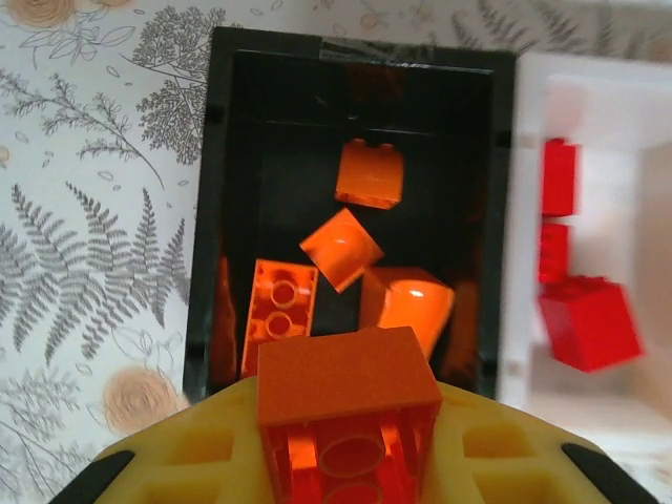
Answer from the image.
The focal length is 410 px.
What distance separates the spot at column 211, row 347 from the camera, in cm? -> Roughly 15.6 cm from the viewpoint.
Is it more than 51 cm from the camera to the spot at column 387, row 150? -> No
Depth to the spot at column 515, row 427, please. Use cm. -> Its depth is about 6.9 cm.
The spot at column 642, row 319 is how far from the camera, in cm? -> Roughly 22.9 cm from the viewpoint.
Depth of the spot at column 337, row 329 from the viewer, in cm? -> The spot at column 337, row 329 sits about 23.0 cm away.
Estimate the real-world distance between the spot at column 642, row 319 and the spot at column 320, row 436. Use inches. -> ~9.3 in
